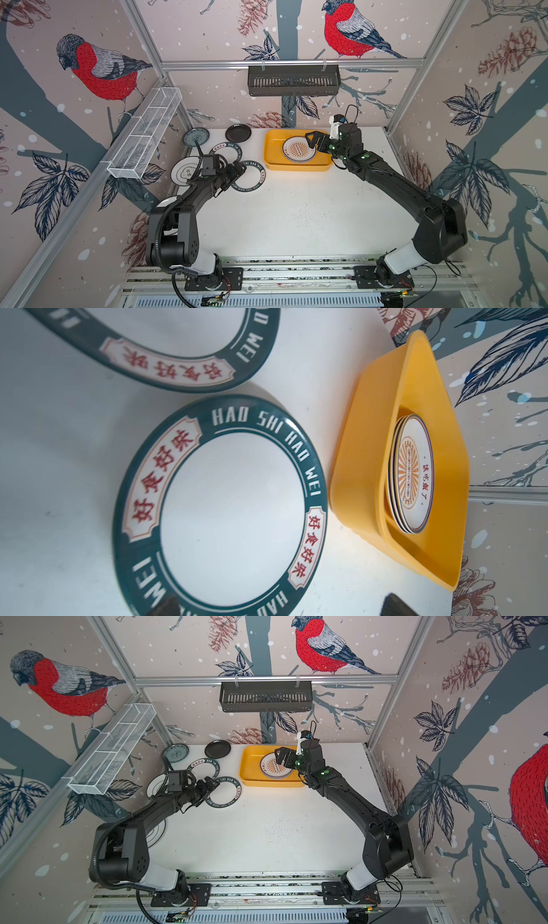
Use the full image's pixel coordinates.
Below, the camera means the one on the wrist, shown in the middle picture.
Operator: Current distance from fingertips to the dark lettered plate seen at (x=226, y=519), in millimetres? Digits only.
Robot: 94
